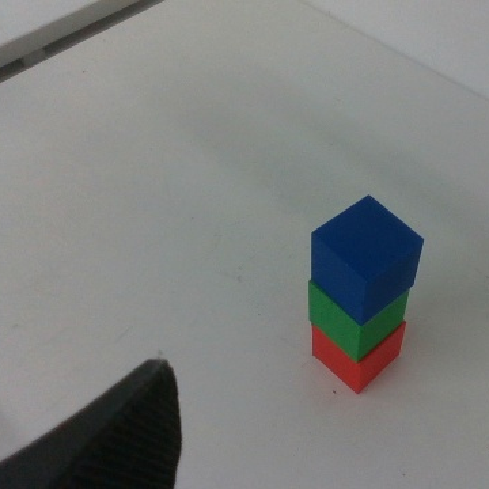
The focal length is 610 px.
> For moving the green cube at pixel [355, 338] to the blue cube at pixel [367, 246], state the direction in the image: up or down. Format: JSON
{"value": "up"}
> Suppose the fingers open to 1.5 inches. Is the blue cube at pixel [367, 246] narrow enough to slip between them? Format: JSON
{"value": false}
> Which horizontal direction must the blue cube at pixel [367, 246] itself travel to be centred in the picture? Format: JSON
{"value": "left"}
